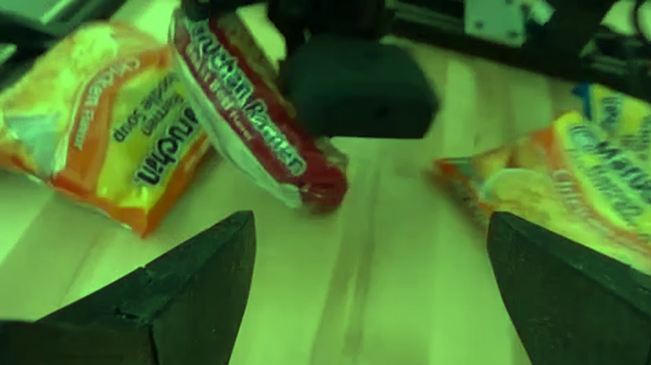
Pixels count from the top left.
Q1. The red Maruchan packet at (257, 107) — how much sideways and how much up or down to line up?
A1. Left: 4.5cm, up: 0.5cm.

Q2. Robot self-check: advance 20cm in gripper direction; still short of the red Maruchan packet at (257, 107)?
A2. No.

